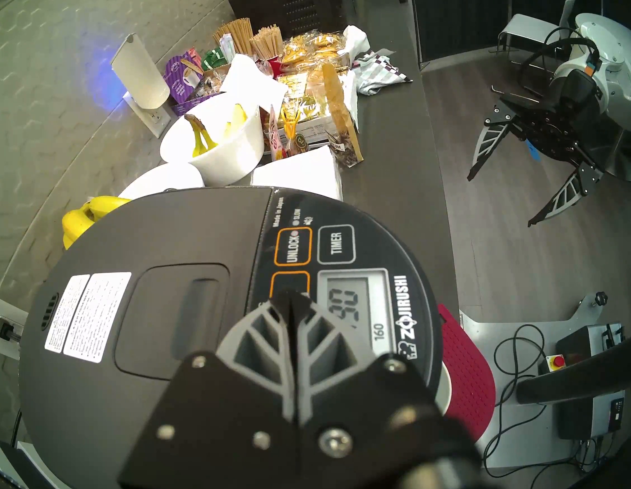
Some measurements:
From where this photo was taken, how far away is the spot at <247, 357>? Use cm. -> 8.6 centimeters
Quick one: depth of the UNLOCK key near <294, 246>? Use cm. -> 13.3 centimeters
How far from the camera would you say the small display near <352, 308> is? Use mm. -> 113 millimeters
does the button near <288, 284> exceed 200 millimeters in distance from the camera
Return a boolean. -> false
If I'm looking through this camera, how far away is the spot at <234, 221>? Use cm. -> 15.2 centimeters
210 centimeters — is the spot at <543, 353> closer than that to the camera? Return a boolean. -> true
